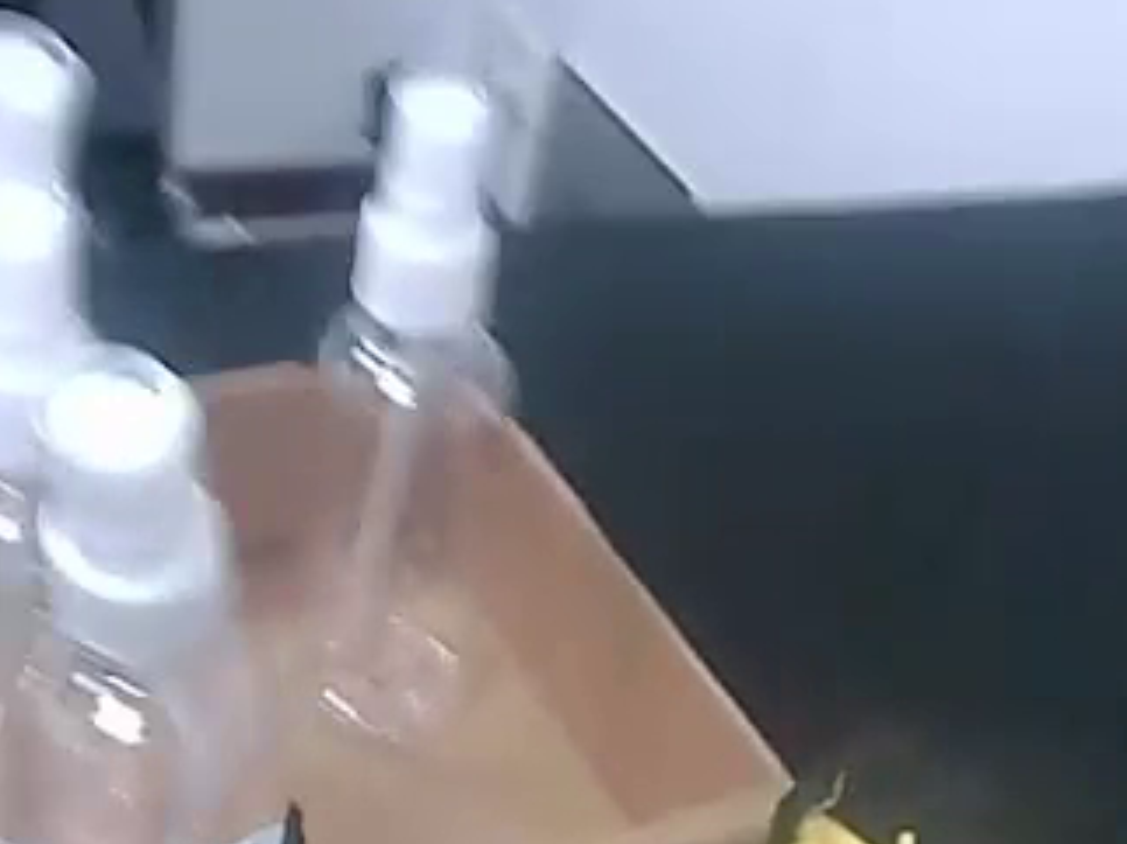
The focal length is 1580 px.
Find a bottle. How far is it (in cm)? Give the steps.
Pixel: (411, 358)
Edge pixels: (330, 407), (502, 407)
Size in pixels = 502 − 330 = 172 px
Physical size ≈ 3.4 cm
Distance = focal length × physical size ÷ size in pixels = 1580 × 3.4 ÷ 172 = 31.2 cm
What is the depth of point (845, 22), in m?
1.081
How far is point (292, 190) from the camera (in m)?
1.891
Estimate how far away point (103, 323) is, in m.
0.467
